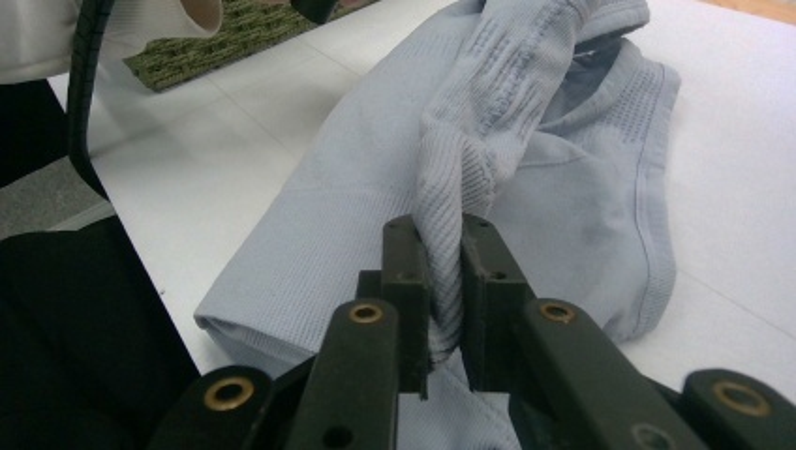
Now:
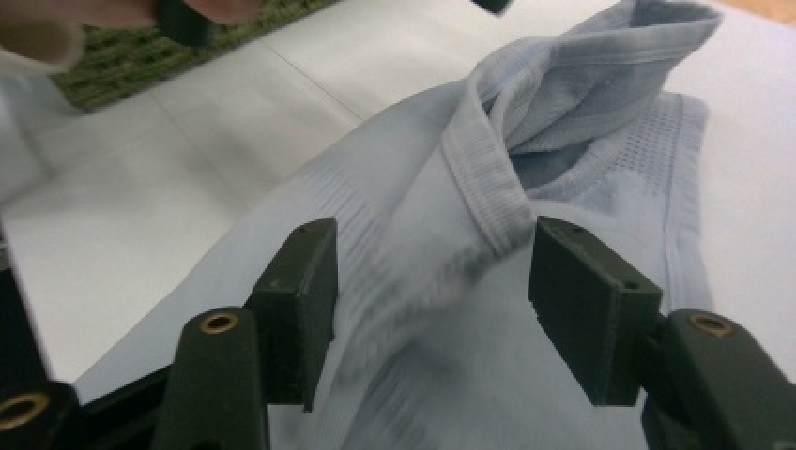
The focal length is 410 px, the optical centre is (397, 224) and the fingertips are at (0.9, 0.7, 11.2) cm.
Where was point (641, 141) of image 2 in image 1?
[631, 95]
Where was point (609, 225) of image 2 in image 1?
[594, 162]
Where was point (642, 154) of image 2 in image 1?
[630, 107]
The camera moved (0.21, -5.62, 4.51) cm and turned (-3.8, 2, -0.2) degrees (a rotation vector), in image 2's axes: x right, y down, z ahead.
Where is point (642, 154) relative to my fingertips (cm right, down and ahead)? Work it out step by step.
Match in image 1: (630, 107)
Lens distortion: small
Without the rotation = (630, 107) rotated by (3.8, -2, 0.2) degrees = (617, 80)
Parallax in y = 80 - 154 = -74 px
Pixels from centre = 80 - 224 = -144 px
Depth = (focal length × move down - pixels from centre × move ahead) / parallax = (410 × (-5.62) - (-144) × 4.51) / (-74) = (-2304.2 - (-649.44)) / (-74) = -1654.76 / (-74) = 22.4 cm
Right of the camera ≈ 13.6 cm
Down from the camera ≈ -3.8 cm
From the fingertips = (right, down, depth) - fingertips = (13.6, -3.8, 22.4) - (0.9, 0.7, 11.2) = (12.7, -4.5, 11.2) cm
If I closed now, would that point be between the fingertips? no
